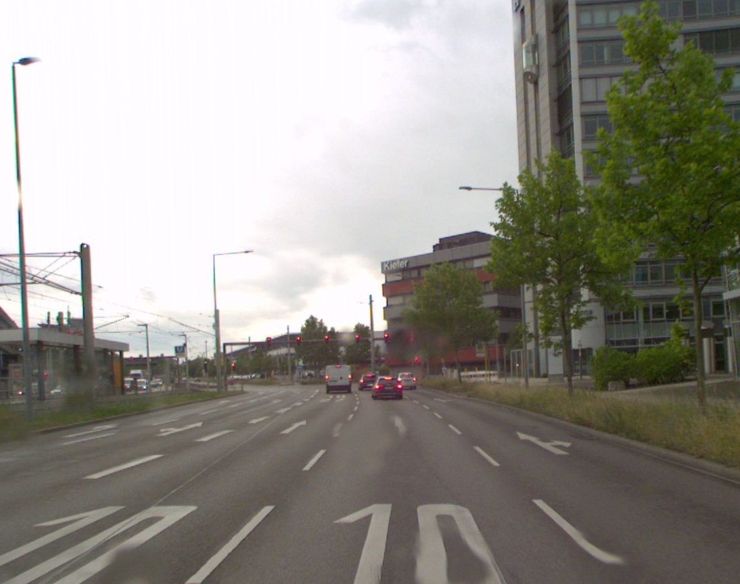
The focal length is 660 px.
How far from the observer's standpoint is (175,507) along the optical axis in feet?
25.5

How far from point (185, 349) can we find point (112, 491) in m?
41.9

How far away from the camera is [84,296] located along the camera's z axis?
28727 mm

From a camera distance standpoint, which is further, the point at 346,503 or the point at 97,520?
the point at 346,503

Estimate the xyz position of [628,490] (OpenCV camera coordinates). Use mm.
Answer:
(3429, 2597, 8313)

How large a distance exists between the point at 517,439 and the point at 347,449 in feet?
14.0

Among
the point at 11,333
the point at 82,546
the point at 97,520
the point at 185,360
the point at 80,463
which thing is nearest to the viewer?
the point at 82,546

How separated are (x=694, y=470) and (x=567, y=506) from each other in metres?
3.80

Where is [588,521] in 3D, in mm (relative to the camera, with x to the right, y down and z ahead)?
(2312, 2388, 6595)

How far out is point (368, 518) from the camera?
6925mm

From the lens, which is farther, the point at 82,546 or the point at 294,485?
the point at 294,485

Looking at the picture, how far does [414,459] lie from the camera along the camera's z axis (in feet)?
39.3

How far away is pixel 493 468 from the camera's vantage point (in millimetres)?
10573

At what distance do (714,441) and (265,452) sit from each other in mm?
8564

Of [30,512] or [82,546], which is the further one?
[30,512]

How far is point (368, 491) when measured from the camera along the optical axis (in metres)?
8.77

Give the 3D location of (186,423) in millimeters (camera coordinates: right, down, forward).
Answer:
(-6485, 4659, 23160)

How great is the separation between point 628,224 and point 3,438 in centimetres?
1619

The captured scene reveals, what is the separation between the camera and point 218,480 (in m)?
9.88

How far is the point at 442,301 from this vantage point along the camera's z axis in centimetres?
5060

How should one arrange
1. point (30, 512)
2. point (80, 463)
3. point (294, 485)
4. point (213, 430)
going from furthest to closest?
point (213, 430) > point (80, 463) > point (294, 485) > point (30, 512)

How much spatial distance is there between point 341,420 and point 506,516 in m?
16.7

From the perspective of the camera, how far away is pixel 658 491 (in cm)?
827
